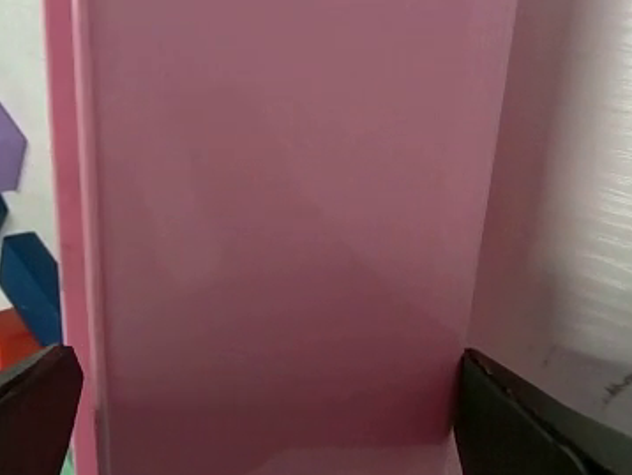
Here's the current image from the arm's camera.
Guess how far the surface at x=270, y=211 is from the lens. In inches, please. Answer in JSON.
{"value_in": 4.6}

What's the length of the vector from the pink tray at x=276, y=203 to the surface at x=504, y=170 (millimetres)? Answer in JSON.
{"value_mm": 62}

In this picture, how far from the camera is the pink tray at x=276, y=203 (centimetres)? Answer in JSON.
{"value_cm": 11.7}

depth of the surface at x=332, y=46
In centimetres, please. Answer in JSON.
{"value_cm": 11.4}

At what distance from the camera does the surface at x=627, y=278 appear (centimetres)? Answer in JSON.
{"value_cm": 14.1}

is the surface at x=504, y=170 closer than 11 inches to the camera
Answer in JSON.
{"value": true}

